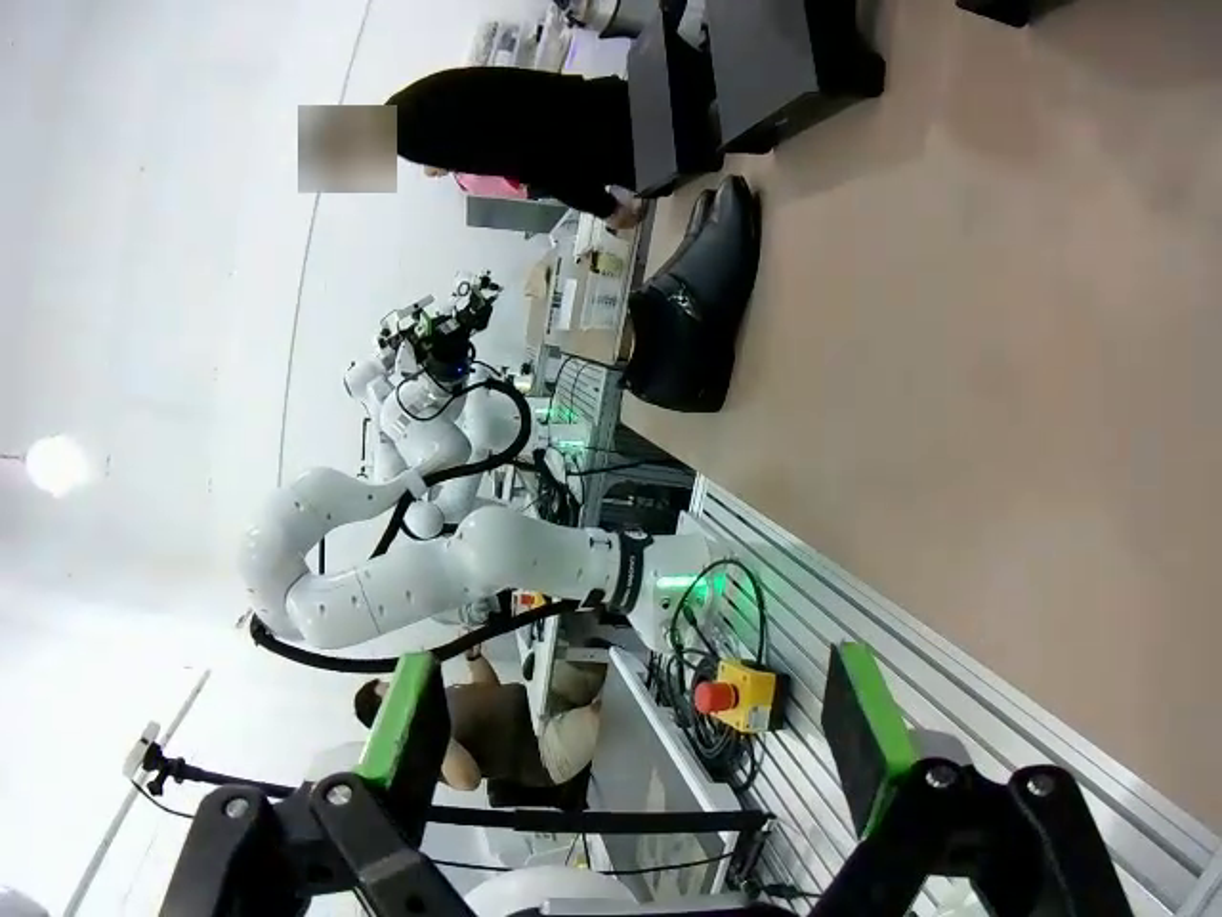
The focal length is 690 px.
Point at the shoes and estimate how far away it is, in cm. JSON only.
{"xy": [692, 295], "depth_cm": 71.3}
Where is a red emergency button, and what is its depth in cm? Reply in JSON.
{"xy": [728, 694], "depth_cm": 77.3}
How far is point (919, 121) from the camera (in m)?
0.427
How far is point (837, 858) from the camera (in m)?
0.617
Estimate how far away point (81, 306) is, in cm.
371.5
